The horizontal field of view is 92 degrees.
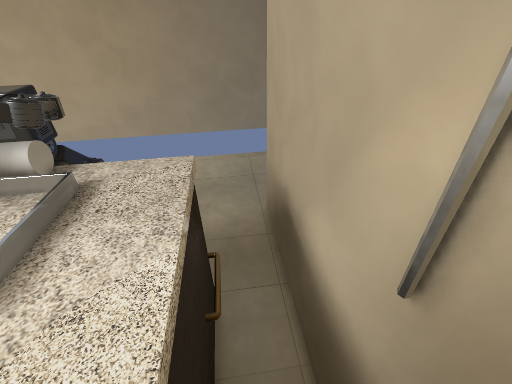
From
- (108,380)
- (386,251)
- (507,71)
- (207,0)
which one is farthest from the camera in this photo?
(207,0)

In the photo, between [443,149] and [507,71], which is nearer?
[507,71]

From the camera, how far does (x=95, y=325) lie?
1.439ft

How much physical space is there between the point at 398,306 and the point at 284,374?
92.1cm

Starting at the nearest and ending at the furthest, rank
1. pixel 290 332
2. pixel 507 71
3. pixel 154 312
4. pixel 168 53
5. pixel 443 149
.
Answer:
pixel 507 71 → pixel 443 149 → pixel 154 312 → pixel 290 332 → pixel 168 53

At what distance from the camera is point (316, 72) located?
0.766 meters

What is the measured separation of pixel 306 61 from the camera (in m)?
0.844

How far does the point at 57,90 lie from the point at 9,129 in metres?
2.808

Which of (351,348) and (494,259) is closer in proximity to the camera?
(494,259)

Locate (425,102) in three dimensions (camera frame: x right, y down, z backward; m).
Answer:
(0.250, -0.132, -0.364)

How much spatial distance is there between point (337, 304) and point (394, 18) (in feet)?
2.411

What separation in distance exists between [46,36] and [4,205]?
322.5 centimetres

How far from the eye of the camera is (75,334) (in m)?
0.427

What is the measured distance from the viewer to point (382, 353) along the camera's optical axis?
0.542m

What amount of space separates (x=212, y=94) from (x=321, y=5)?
9.729 ft

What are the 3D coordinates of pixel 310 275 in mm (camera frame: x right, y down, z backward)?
(228, 350, -1035)

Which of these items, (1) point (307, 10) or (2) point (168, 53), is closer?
(1) point (307, 10)

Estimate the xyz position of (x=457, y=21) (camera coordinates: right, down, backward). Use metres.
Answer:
(0.248, -0.210, -0.304)

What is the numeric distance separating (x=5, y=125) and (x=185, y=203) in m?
0.911

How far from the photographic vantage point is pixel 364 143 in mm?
535

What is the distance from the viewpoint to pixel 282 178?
1.409 metres

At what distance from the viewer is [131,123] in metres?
3.493

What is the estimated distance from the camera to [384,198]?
0.483 m
